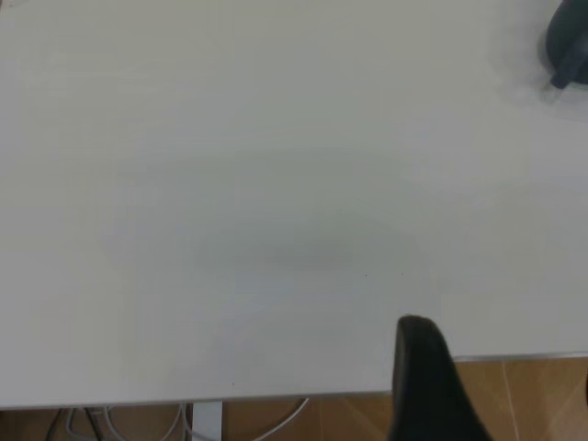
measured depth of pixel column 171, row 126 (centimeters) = 54.6
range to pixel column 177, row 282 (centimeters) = 47.8
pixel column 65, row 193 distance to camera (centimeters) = 51.5
